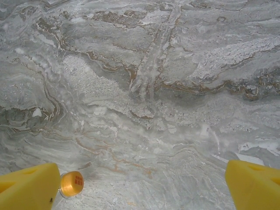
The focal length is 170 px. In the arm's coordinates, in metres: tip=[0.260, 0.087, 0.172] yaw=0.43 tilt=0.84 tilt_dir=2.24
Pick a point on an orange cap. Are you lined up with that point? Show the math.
Orange cap: pixel (71, 183)
Going straight down, the gripper lands at: (171, 170)
Error right in the image ≈ -0.123 m
Error up in the image ≈ -0.015 m
Image right, in the arm's axes = (cos(yaw), sin(yaw)) = (cos(0.43), sin(0.43)) = (0.909, 0.417)
Image up, in the arm's axes = (-sin(yaw), cos(yaw)) = (-0.417, 0.909)
Move = error right * image right + error up * image up = -0.123 * (0.909, 0.417) + (-0.015) * (-0.417, 0.909) = (-0.106, -0.065) m
Target = tip + move = (0.260, 0.087) + (-0.106, -0.065) = (0.154, 0.022) m
Length of the move = sqrt((-0.106)^2 + (-0.065)^2) = 0.124 m
Lined up (within 0.02 m)? 0.124 >= 0.02, so no
